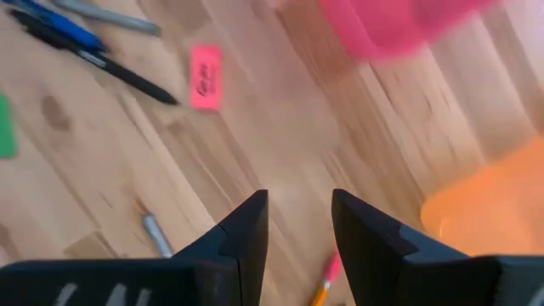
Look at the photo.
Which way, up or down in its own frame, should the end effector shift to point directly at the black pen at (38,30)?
up
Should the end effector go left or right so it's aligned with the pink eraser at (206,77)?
left
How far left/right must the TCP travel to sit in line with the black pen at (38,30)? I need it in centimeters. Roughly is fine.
20 centimeters to the left
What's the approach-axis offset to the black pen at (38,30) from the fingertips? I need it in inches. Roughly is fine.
5 inches
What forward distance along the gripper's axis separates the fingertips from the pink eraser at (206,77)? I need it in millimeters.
130 millimeters
